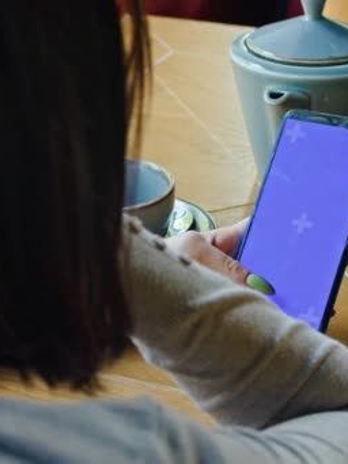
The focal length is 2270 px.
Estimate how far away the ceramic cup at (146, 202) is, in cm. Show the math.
Edges: (151, 162), (151, 232)
True size ≈ 5.0 cm
Size in pixels = 232 − 162 = 70 px
Depth = focal length × true size ÷ size in pixels = 2270 × 5.0 ÷ 70 = 162.1 cm
